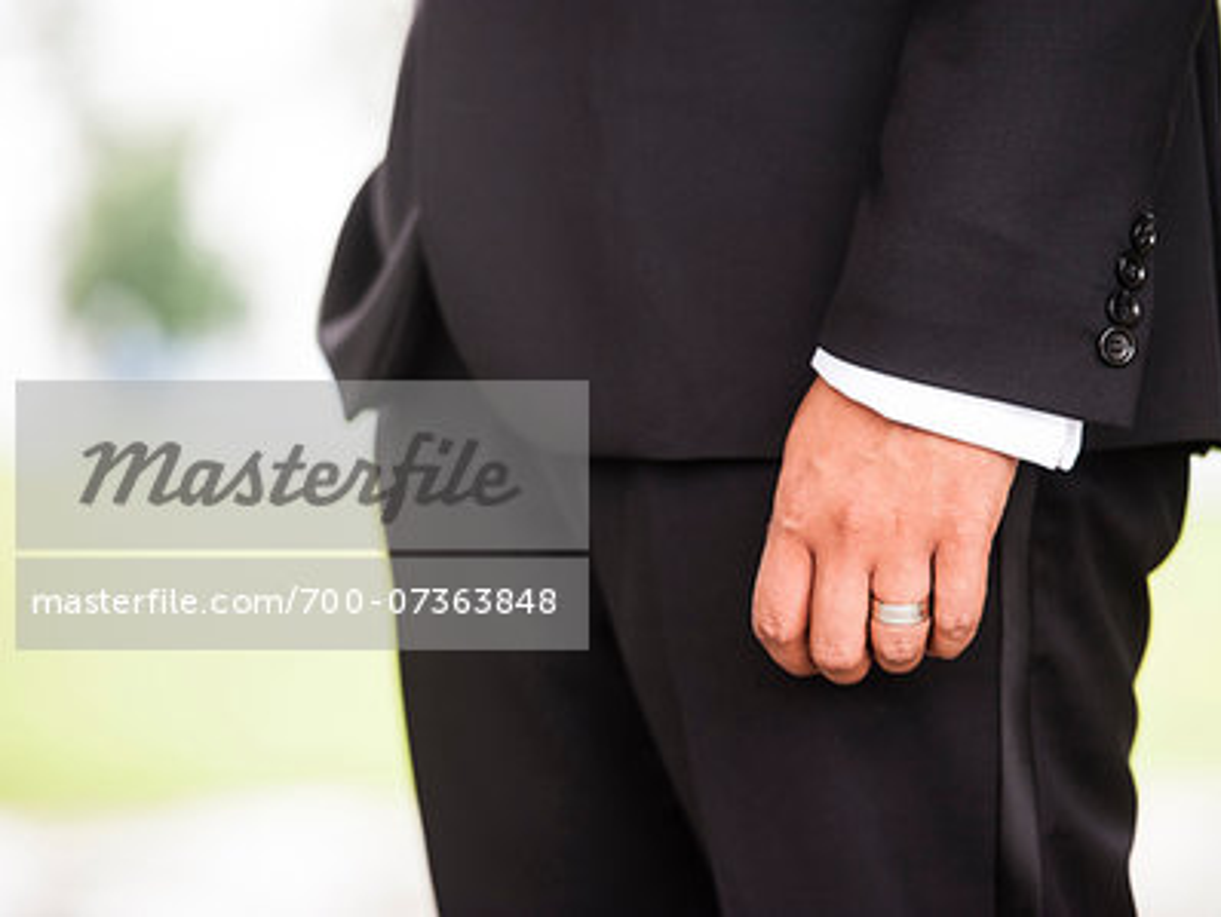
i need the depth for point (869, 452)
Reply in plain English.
Point (869, 452) has a depth from the camera of 99.3 cm.

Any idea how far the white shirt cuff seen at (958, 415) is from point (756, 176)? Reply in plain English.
The distance separating the white shirt cuff seen at (958, 415) and point (756, 176) is roughly 13.9 cm.

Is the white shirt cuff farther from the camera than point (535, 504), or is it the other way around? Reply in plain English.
Between the white shirt cuff and point (535, 504), the greater distance from the camera belongs to point (535, 504).

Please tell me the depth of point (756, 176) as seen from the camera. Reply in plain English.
The camera's distance to point (756, 176) comes out to 103.3 cm.

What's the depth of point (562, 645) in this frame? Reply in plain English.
Point (562, 645) sits 115.6 cm from the camera.

